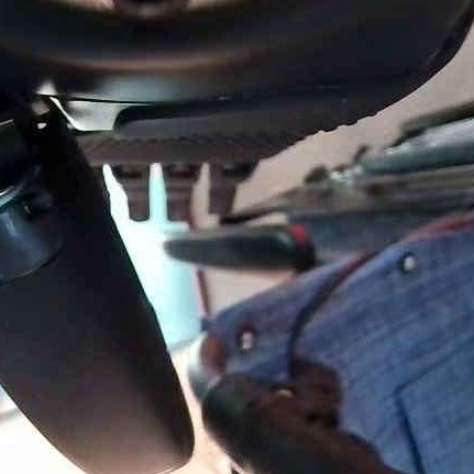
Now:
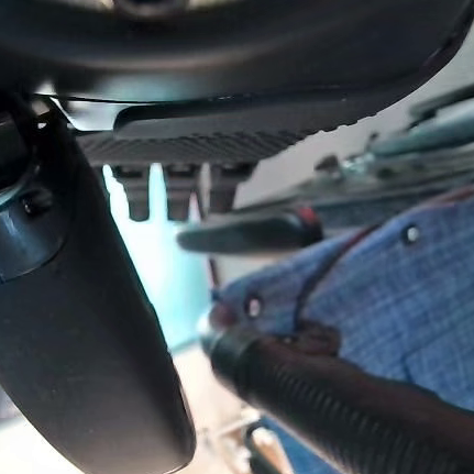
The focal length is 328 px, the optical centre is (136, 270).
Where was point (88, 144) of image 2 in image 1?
on the gripper
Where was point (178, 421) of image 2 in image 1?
on the gripper
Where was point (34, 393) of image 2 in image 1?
on the gripper
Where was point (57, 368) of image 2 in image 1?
on the gripper
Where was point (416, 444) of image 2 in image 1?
out of view
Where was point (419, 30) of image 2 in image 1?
on the gripper
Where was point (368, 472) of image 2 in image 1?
out of view
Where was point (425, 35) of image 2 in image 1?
on the gripper
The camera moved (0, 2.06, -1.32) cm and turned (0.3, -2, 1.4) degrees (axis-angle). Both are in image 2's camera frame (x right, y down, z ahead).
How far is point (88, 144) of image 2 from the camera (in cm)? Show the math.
Same point in image 1: it moves with the camera, so can't triangulate
Estimated depth: about 8.6 cm
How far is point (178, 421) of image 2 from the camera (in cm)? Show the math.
Same point in image 1: it moves with the camera, so can't triangulate
Estimated depth: about 7.5 cm
